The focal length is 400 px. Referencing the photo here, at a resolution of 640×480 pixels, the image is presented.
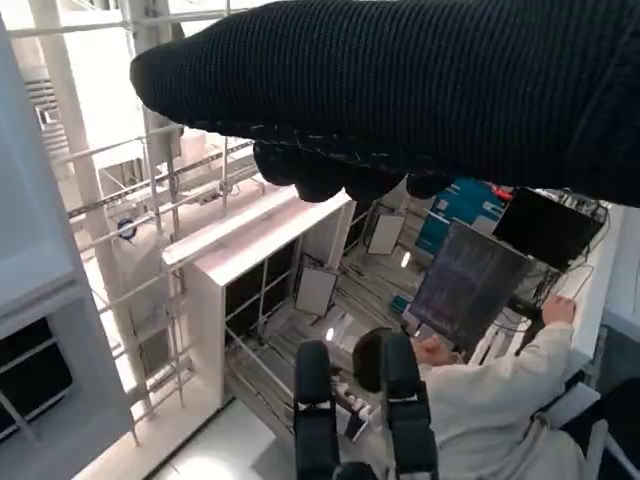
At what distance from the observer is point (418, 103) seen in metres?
0.07

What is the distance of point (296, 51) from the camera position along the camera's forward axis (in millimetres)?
72

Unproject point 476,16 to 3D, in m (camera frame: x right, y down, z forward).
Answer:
(0.024, -0.034, 0.061)

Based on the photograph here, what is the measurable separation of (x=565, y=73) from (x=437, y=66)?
0.02 meters

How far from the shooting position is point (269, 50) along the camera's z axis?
0.07 meters

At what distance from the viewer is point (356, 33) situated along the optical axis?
2.67 inches

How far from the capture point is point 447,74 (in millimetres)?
63

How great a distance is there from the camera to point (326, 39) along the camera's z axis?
0.07 m

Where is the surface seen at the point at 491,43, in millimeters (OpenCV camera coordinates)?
(26, -29, 60)

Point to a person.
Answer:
(501,399)

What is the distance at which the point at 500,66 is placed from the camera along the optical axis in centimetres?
6.0

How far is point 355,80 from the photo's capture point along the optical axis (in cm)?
6.9
